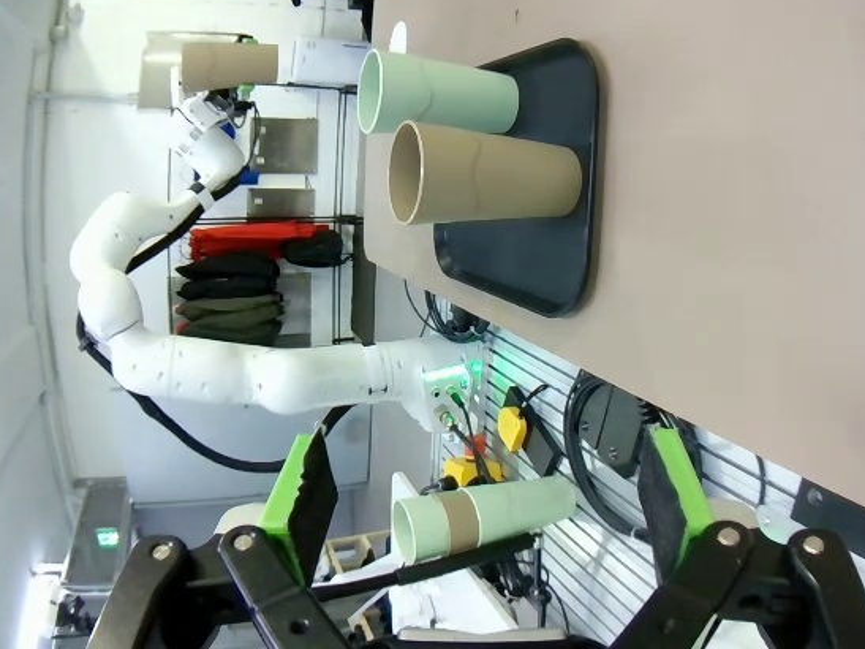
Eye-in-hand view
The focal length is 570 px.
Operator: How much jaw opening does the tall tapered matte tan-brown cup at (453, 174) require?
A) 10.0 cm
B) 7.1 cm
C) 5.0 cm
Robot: B) 7.1 cm
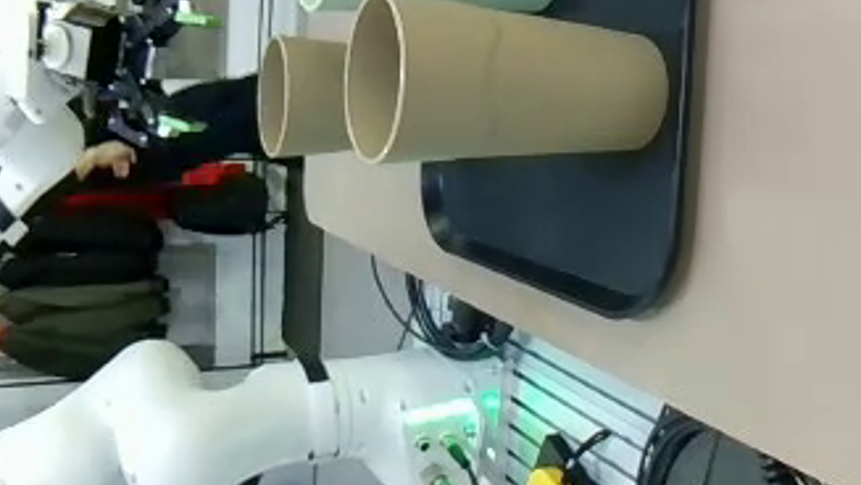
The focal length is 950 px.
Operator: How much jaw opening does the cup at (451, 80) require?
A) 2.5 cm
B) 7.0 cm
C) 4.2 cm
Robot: B) 7.0 cm
